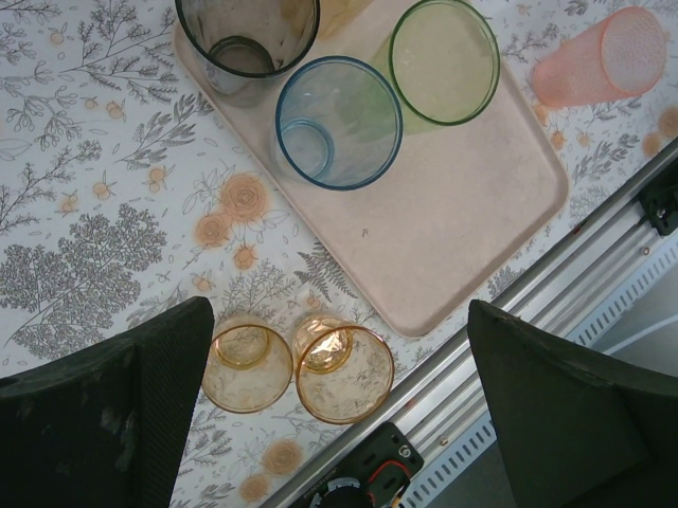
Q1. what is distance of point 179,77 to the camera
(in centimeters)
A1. 36.2 cm from the camera.

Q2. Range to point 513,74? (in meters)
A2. 0.440 m, roughly.

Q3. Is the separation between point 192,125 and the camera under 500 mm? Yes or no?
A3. Yes.

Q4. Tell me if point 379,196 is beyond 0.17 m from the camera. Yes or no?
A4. Yes.

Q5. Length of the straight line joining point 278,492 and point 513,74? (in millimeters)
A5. approx 507 mm

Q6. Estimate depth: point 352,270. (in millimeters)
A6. It's roughly 420 mm from the lens.

